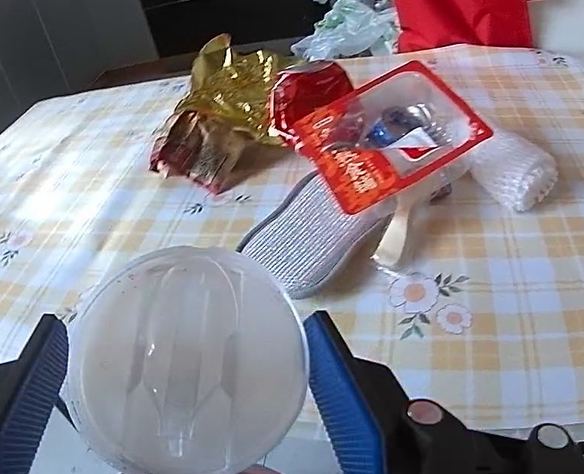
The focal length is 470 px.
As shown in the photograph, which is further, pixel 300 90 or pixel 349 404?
pixel 300 90

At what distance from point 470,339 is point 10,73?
6.154 feet

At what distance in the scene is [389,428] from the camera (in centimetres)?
7.7

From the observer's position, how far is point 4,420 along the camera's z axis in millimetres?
67

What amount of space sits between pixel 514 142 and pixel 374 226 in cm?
15.3

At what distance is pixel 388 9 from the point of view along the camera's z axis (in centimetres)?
131.1

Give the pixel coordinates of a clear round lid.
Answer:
(185, 366)

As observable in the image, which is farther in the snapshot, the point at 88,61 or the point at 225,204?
the point at 88,61

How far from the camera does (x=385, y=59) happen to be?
2.265ft

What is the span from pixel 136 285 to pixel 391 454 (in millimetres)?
80

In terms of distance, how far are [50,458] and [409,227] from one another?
2.620ft

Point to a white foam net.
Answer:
(515, 169)

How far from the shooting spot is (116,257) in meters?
0.427

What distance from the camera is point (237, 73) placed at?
0.502 m

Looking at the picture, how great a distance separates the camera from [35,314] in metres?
0.378

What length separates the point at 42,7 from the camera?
1676mm

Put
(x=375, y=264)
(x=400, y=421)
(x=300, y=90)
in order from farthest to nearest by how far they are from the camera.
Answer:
(x=300, y=90) → (x=375, y=264) → (x=400, y=421)

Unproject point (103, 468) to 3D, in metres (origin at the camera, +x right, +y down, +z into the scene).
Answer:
(-0.325, 0.439, 0.740)

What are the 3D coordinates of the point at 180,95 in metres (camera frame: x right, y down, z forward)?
(-0.175, -0.230, 0.714)
